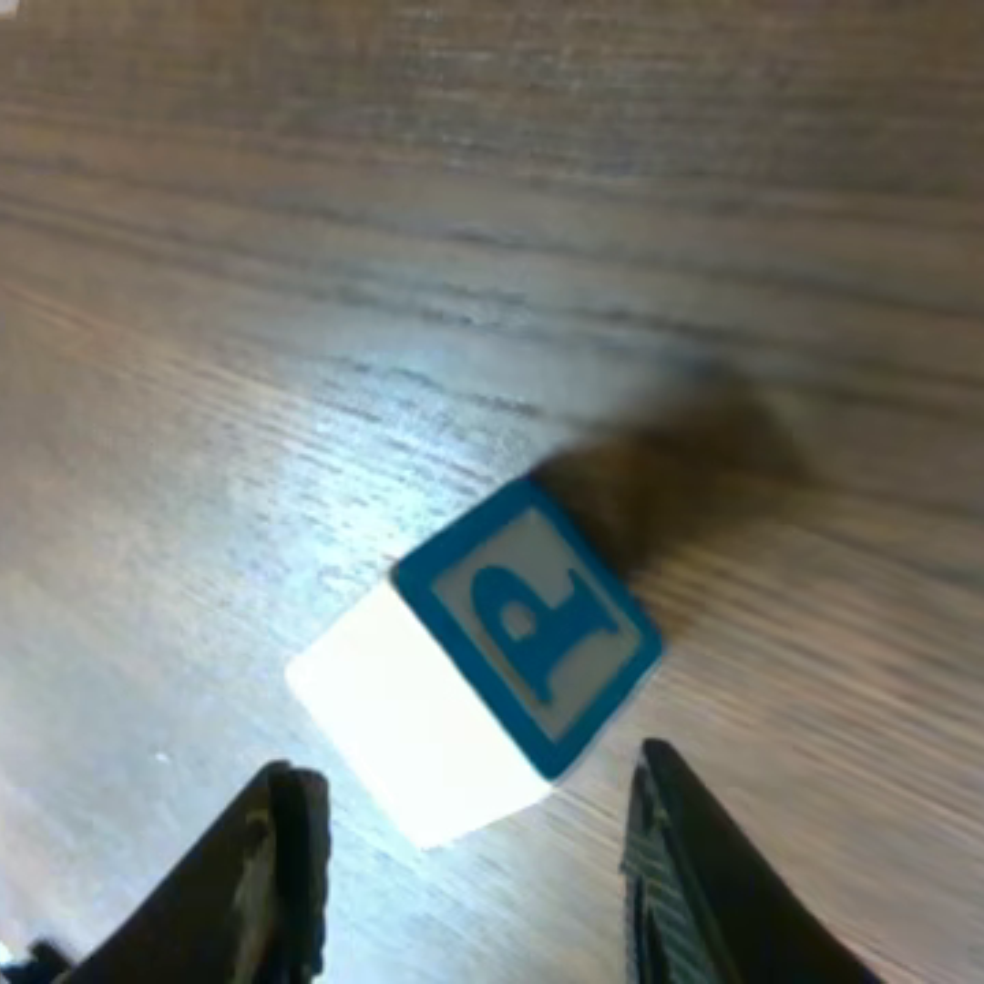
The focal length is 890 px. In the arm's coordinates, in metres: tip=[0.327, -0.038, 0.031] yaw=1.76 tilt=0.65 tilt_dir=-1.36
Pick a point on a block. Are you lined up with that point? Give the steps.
Block: at (476, 668)
Spot straight below the gripper: (470, 775)
Error right in the picture ≈ -0.001 m
Error up in the picture ≈ 0.013 m
Picture right, in the arm's axes = (cos(yaw), sin(yaw)) = (cos(1.76), sin(1.76)) = (-0.188, 0.982)
Picture up, in the arm's axes = (-sin(yaw), cos(yaw)) = (-0.982, -0.188)
Move = error right × picture right + error up × picture up = -0.001 × (-0.188, 0.982) + 0.013 × (-0.982, -0.188) = (-0.013, -0.003) m
Goal = tip + move = (0.327, -0.038) + (-0.013, -0.003) = (0.314, -0.041) m
Distance to move = √((-0.013)² + (-0.003)²) = 0.013 m
Lined up (within 0.02 m)? 0.013 < 0.02, so yes
